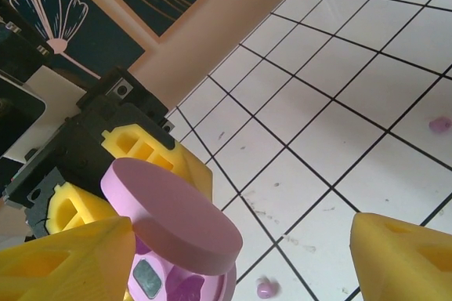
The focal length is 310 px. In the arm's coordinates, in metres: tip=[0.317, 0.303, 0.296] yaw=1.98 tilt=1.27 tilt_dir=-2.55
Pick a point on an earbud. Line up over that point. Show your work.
Earbud: pixel (265, 288)
Going straight down, the gripper lands: below the picture
Error right in the picture ≈ -0.131 m
Error up in the picture ≈ 0.062 m
Picture right, in the arm's axes = (cos(yaw), sin(yaw)) = (cos(1.98), sin(1.98)) = (-0.398, 0.917)
Picture up, in the arm's axes = (-sin(yaw), cos(yaw)) = (-0.917, -0.398)
Move = error right × picture right + error up × picture up = -0.131 × (-0.398, 0.917) + 0.062 × (-0.917, -0.398) = (-0.005, -0.145) m
Goal = tip + move = (0.317, 0.303) + (-0.005, -0.145) = (0.312, 0.158) m
Length of the move = √((-0.005)² + (-0.145)²) = 0.145 m
Already lined up (within 0.02 m)? 0.145 ≥ 0.02, so no
